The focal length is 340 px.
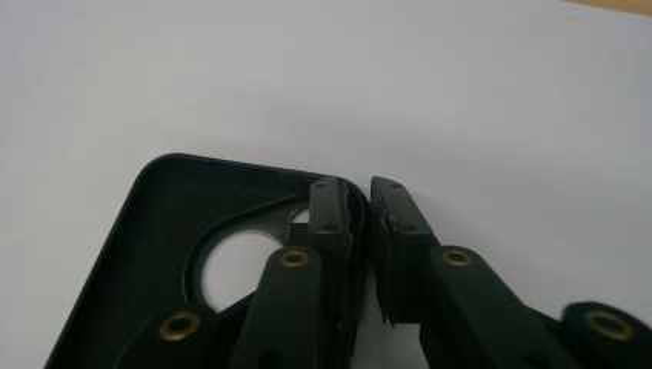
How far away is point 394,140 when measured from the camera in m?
0.128

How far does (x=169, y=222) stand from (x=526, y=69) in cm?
15.0

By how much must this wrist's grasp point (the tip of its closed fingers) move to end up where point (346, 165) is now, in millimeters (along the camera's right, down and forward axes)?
(-1, -14, 12)

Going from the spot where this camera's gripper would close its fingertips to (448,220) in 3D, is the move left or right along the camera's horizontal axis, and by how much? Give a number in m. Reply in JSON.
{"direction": "right", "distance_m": 0.033}

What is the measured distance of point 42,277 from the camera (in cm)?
10.9

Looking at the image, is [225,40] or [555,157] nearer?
[555,157]

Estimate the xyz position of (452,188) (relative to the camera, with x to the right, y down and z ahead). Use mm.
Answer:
(45, 1, 118)

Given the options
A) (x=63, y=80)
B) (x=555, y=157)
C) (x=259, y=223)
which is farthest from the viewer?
(x=63, y=80)

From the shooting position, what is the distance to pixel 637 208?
112mm

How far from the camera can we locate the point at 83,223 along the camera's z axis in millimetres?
115

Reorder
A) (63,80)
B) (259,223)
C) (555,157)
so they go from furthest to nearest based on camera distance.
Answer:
1. (63,80)
2. (555,157)
3. (259,223)

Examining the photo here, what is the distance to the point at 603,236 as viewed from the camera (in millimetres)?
109

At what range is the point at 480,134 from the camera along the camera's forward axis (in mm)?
128

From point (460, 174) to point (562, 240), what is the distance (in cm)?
3.8

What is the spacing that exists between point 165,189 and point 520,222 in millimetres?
114

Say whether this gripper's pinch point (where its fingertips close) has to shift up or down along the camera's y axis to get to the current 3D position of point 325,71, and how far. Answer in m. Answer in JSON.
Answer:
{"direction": "up", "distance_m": 0.056}

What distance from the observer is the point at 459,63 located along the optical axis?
0.145m

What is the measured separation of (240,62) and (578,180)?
143 mm

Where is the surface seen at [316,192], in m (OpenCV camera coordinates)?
(-0.002, 0.002, 0.087)

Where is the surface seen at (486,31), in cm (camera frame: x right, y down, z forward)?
(7.4, -7.0, 15.3)

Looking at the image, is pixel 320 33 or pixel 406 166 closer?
pixel 406 166

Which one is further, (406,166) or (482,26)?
(482,26)

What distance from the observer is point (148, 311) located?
3.29 inches

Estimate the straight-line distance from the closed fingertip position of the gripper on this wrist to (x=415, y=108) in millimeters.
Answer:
51

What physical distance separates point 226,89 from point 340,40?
5.7 cm

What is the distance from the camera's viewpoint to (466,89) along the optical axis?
0.453 ft

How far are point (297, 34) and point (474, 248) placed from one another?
0.395 feet
